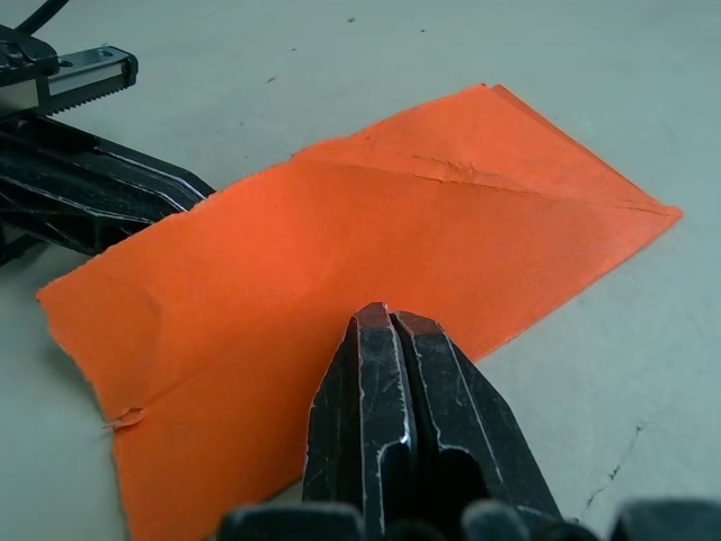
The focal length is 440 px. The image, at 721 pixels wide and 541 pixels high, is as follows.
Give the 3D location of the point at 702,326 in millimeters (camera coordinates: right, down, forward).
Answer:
(83, 15, 105)

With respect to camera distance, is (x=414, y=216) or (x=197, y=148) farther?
(x=197, y=148)

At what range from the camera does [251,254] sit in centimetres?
11.7

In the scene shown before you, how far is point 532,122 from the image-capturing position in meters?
0.154

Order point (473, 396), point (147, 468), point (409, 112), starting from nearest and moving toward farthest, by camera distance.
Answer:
point (473, 396), point (147, 468), point (409, 112)

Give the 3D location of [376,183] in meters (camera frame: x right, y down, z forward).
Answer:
(0.005, -0.024, 0.129)

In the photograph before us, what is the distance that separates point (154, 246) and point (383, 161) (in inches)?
2.71

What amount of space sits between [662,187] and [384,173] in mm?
87

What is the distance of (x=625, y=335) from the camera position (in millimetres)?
106

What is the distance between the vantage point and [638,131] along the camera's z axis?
0.498ft

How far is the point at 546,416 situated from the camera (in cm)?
9.6

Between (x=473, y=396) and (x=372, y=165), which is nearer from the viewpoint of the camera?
(x=473, y=396)

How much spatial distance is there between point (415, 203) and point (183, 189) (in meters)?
0.067

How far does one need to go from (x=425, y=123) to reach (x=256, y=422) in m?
0.109

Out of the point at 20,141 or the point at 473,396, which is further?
the point at 20,141

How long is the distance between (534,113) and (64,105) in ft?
0.513

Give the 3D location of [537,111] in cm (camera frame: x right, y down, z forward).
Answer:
(6.7, -5.8, 16.3)

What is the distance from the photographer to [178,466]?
0.092 metres

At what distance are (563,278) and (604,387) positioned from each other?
0.096 feet

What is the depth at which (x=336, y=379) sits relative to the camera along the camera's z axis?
74 mm

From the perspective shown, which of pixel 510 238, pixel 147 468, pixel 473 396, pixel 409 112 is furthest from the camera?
pixel 409 112

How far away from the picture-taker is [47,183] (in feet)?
0.381

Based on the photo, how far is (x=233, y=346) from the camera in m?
0.104
